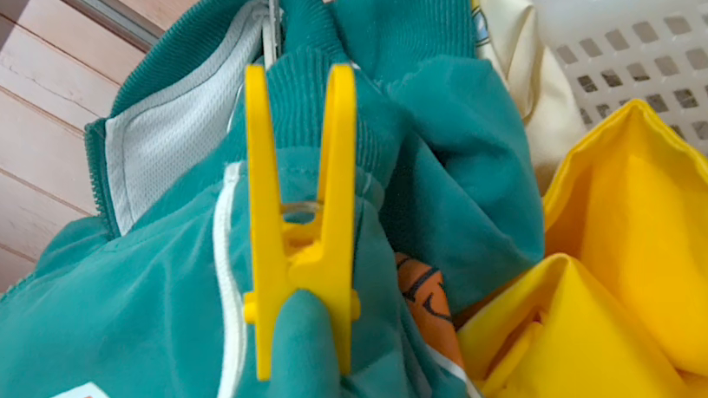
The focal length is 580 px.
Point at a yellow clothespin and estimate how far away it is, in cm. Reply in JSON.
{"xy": [309, 243], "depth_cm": 9.6}
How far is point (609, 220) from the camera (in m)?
0.180
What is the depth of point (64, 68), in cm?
64.3
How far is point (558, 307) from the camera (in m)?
0.166
